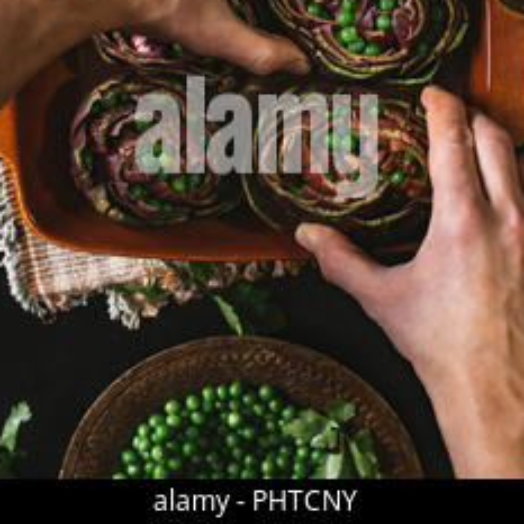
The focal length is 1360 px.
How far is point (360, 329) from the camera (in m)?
1.004
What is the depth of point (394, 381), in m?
1.009
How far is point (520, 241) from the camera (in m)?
0.836
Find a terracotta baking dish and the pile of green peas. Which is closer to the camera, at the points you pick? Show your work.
Terracotta baking dish: at (241, 232), depth ≈ 89.7 cm
Pile of green peas: at (219, 439), depth ≈ 102.4 cm
Comparison: 89.7 < 102.4
Closer to the camera: terracotta baking dish
